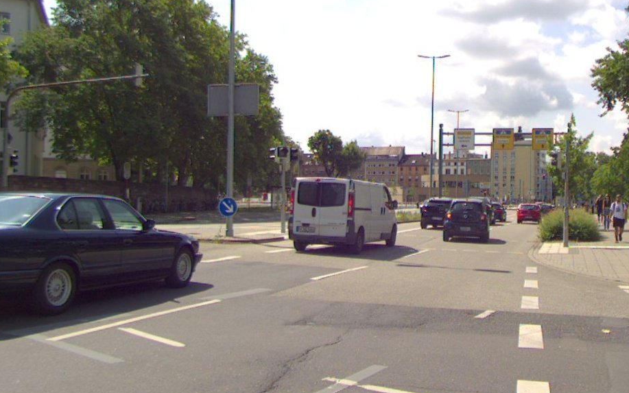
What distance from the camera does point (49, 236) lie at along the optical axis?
26.9 feet

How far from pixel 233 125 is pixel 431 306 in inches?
1764

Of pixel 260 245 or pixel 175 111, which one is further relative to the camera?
pixel 175 111

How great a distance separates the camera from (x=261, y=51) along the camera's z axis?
5623 centimetres

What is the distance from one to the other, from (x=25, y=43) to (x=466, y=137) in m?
33.6

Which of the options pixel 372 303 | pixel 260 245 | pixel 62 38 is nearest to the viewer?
pixel 372 303

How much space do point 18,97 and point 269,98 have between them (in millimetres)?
27227

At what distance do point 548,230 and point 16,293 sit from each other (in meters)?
21.5

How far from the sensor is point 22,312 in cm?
782

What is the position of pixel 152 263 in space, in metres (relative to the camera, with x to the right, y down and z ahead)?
(-2.34, 0.95, 10.20)

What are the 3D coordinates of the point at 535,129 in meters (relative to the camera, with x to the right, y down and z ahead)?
(18.50, -5.33, 54.90)

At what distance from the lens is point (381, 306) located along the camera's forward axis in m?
8.79

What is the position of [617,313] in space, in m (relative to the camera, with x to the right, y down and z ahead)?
(3.89, 1.44, 8.33)

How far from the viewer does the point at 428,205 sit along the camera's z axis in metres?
32.1

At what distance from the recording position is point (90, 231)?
8.80 metres

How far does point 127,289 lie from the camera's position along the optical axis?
10.0 m

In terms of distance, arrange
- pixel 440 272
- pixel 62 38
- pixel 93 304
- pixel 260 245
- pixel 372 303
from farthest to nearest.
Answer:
1. pixel 62 38
2. pixel 260 245
3. pixel 440 272
4. pixel 372 303
5. pixel 93 304

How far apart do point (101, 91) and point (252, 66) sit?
14.3m

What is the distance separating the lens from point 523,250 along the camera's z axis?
61.4 ft

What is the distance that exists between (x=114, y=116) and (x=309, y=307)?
38212mm

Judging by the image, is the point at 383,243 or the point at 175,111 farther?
the point at 175,111

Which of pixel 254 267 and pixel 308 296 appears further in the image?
pixel 254 267

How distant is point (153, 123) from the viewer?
43986 millimetres
